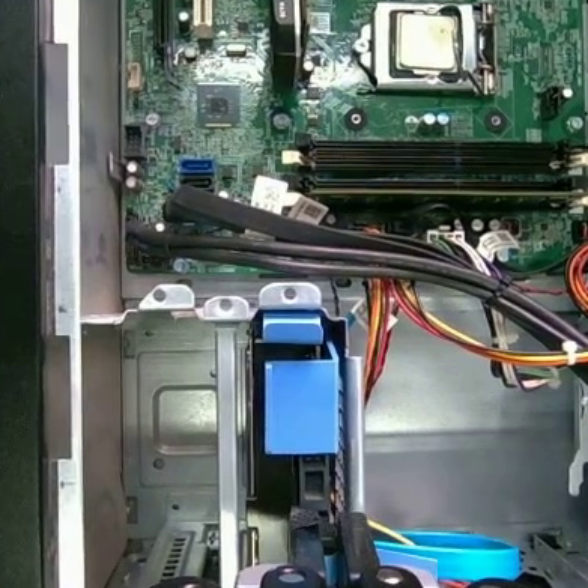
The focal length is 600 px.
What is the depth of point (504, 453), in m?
0.33
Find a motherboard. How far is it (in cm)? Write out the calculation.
Location: (385, 81)
Edge pixels: (124, 100), (584, 100)
Apparent size = 584 - 124 = 460 px
Physical size ≈ 24.3 cm
Depth = focal length × physical size / apparent size = 600 × 24.3 / 460 = 31.7 cm
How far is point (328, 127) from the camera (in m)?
0.31
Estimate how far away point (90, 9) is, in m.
0.25
